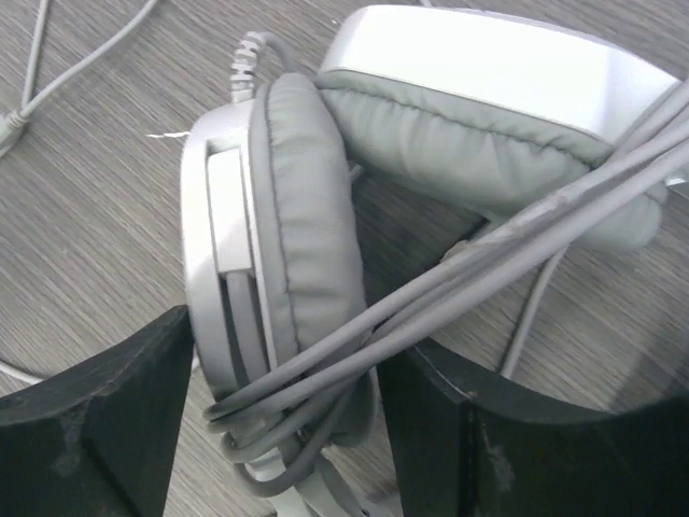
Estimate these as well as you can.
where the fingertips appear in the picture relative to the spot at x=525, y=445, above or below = above
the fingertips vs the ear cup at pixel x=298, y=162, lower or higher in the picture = lower
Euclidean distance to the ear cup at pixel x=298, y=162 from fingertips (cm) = 5.8
